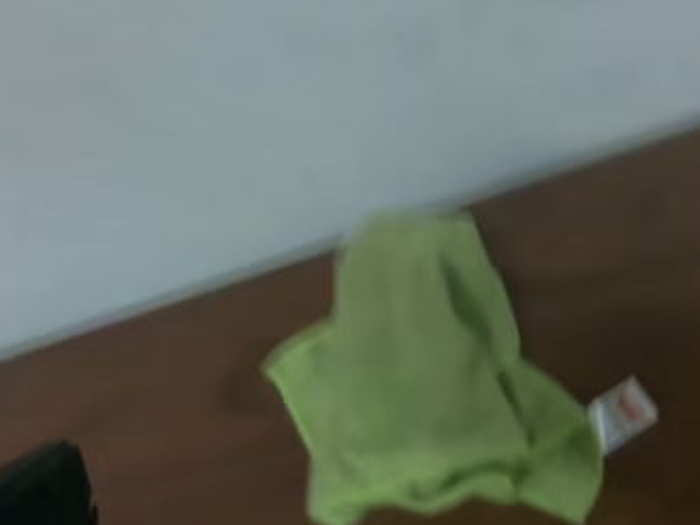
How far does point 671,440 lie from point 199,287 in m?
0.306

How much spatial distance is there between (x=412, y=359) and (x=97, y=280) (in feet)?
0.786

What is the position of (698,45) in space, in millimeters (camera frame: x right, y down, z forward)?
(218, -135, 409)

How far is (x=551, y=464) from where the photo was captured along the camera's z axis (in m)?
0.321

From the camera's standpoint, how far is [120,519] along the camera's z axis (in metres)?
0.371

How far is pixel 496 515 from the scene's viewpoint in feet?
1.042

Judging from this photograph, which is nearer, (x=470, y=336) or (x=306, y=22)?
(x=470, y=336)

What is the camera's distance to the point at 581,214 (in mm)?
418

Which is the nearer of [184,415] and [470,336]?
[470,336]

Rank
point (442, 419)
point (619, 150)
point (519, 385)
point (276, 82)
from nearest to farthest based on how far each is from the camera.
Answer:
point (442, 419) → point (519, 385) → point (276, 82) → point (619, 150)

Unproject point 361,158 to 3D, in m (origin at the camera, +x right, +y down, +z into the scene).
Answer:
(0.008, -0.065, 0.433)

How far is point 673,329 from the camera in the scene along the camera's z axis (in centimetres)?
35.0

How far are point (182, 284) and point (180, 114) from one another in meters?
0.133

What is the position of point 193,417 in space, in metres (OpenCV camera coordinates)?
(-0.086, 0.086, 0.400)

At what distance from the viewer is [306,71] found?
385mm

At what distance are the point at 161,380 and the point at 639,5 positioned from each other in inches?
14.06

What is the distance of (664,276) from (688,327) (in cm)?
3.6

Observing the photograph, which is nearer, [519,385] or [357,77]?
[519,385]

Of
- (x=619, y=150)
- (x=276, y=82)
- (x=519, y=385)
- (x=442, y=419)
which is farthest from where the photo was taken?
(x=619, y=150)

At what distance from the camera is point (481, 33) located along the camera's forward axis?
38.4cm

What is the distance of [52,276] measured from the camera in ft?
1.515

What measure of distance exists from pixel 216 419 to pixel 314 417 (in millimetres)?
74

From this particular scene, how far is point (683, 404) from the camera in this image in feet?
1.063
